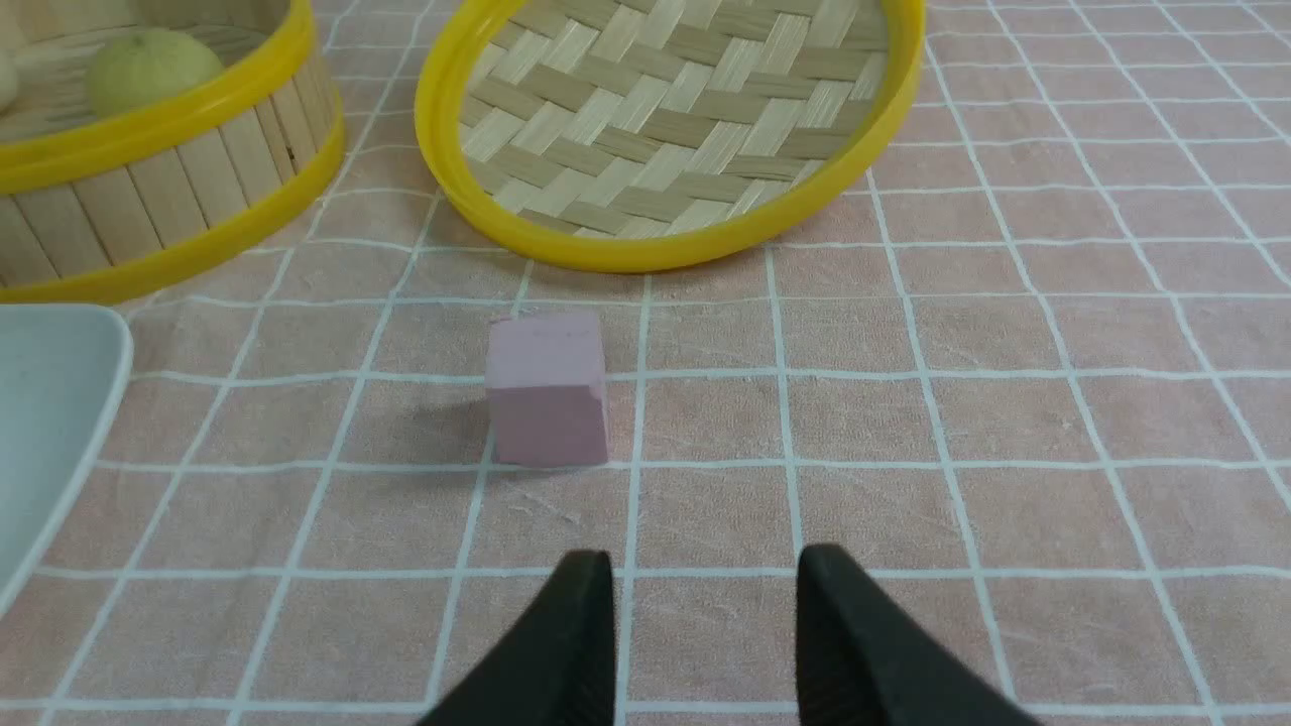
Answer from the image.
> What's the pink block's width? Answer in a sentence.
Edge to edge, the pink block spans 33 mm.
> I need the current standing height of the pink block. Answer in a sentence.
The pink block rises 35 mm from the work surface.
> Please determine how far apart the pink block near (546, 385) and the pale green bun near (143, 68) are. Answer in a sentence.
The straight-line distance between the pink block near (546, 385) and the pale green bun near (143, 68) is 246 mm.
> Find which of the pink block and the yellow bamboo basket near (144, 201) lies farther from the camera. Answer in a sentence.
Between the pink block and the yellow bamboo basket near (144, 201), the more distant from the lens is the yellow bamboo basket.
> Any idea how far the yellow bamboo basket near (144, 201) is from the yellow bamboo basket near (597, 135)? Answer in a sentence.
The direct distance between the yellow bamboo basket near (144, 201) and the yellow bamboo basket near (597, 135) works out to 181 mm.
